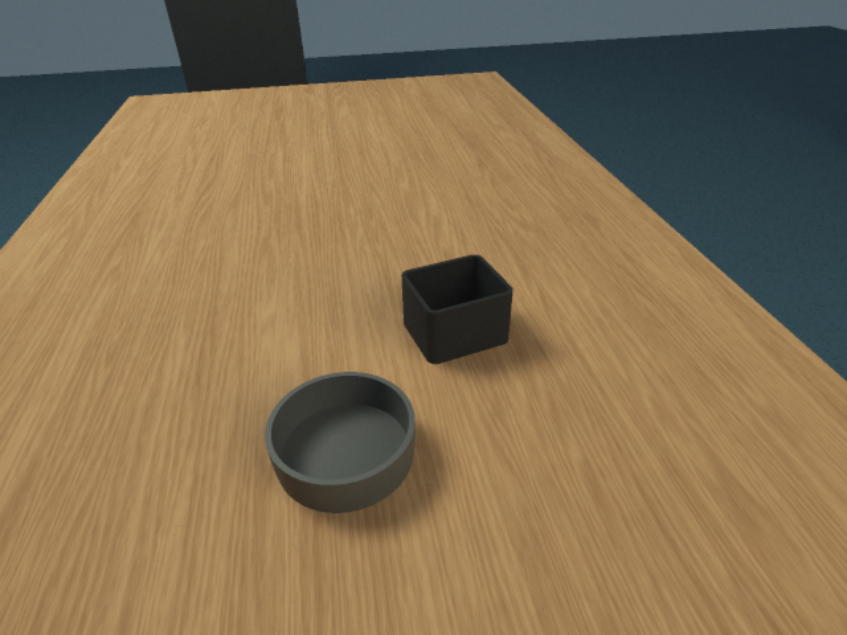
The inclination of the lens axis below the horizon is 37°.
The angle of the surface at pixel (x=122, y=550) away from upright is 90°.
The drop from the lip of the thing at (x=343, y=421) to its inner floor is 3.2 centimeters.
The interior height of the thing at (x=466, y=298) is 5.5 centimeters.
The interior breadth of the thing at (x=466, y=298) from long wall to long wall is 6.7 centimeters.
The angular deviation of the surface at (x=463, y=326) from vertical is 0°.
